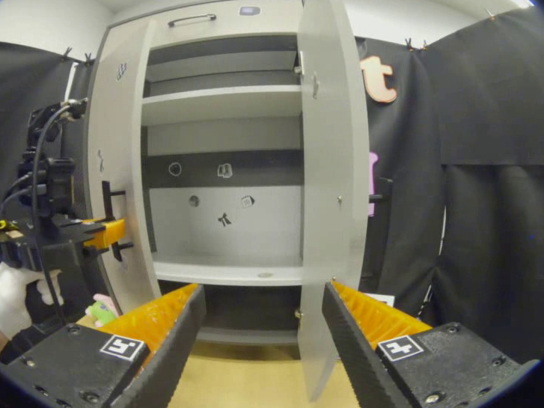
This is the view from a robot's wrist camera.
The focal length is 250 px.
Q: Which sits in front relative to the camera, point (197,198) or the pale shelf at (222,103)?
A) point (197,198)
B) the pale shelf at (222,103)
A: B
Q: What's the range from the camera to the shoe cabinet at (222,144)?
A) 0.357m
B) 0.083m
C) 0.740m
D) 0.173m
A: C
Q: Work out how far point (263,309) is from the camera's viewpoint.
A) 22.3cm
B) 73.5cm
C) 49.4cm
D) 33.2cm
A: B
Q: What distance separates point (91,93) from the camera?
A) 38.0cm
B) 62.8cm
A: A
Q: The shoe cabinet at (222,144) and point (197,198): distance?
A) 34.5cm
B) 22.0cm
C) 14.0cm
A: B
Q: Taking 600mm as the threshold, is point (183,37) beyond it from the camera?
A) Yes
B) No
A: B
